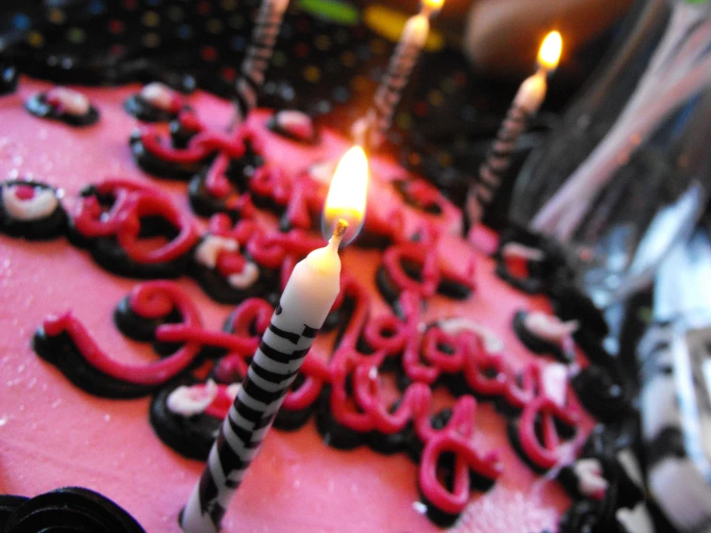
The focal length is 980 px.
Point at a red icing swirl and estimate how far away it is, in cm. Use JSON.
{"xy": [132, 219], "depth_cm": 22.9}
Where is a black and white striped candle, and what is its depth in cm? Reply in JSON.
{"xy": [512, 130], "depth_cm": 28.7}
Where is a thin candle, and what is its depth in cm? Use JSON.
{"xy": [269, 374], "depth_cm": 17.1}
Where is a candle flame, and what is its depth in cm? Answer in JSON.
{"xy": [347, 195], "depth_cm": 17.5}
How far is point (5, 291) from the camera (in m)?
0.211
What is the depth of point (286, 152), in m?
0.298
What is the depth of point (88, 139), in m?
0.259
